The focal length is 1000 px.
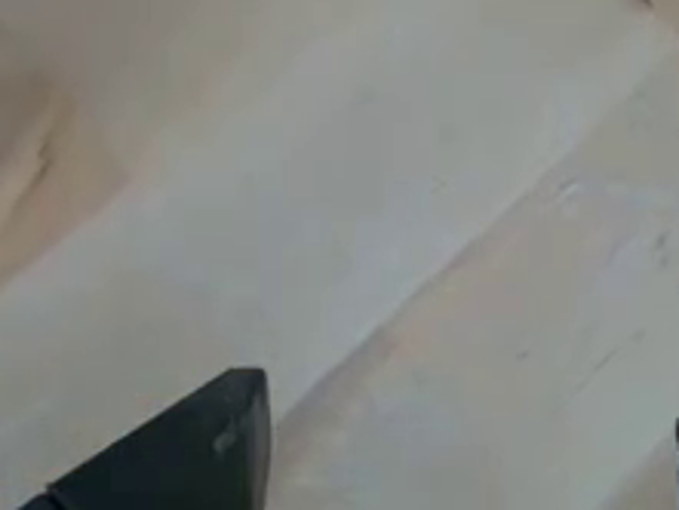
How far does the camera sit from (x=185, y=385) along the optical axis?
6.16 inches

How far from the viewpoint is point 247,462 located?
94mm

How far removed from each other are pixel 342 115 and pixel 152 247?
39 millimetres

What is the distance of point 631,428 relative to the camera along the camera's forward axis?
0.539ft

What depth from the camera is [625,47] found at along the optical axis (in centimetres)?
17.8

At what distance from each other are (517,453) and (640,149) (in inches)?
2.30

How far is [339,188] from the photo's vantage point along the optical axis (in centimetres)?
16.6

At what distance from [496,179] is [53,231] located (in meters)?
0.073

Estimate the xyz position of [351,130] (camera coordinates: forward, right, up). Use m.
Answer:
(0.168, 0.002, 0.021)

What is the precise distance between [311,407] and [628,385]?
0.175ft

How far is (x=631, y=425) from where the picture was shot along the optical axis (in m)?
0.164

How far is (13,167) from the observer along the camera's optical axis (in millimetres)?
160

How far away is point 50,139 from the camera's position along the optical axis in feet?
0.529

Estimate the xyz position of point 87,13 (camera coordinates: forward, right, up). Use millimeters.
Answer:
(166, -41, 40)

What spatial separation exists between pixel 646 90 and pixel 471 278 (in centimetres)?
4.9

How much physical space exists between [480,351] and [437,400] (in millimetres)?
11

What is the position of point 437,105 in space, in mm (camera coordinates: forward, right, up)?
(171, 17, 26)

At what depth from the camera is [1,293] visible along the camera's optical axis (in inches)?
6.13
